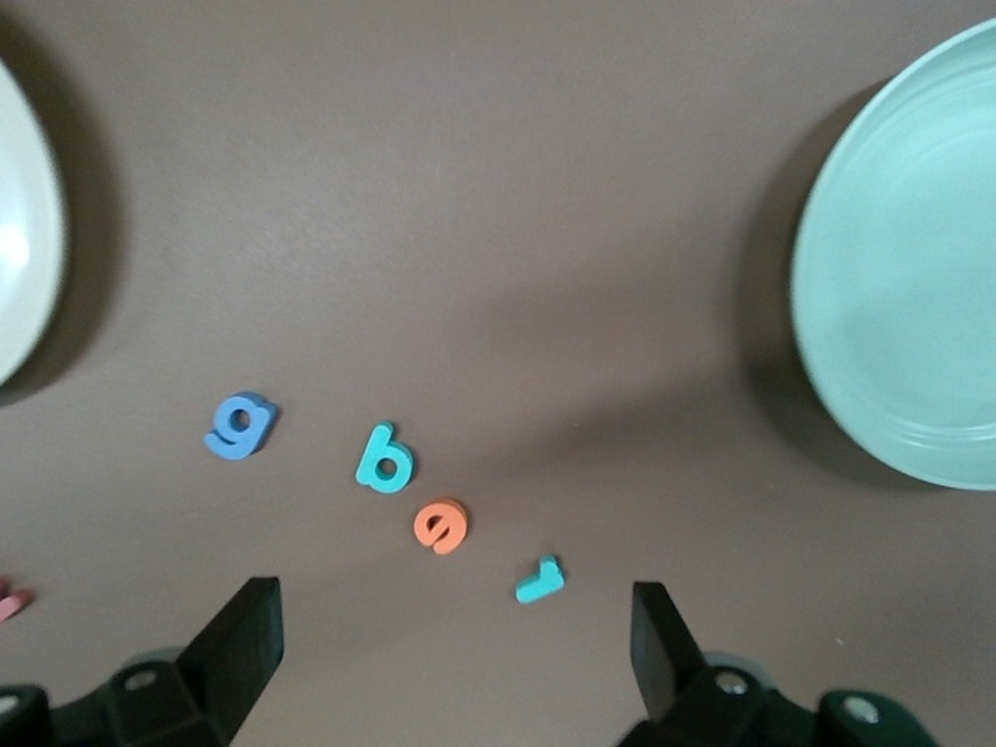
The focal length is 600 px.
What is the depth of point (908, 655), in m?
0.319
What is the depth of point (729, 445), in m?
0.294
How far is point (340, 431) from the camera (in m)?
0.296
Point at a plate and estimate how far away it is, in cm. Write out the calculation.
Position in the image: (894, 263)
Endpoints: (893, 80), (893, 467)
Size in the image = 467 − 80 = 387 px
True size ≈ 16.4 cm
Distance from the camera = focal length × true size ÷ size in the image = 600 × 16.4 ÷ 387 = 25.4 cm
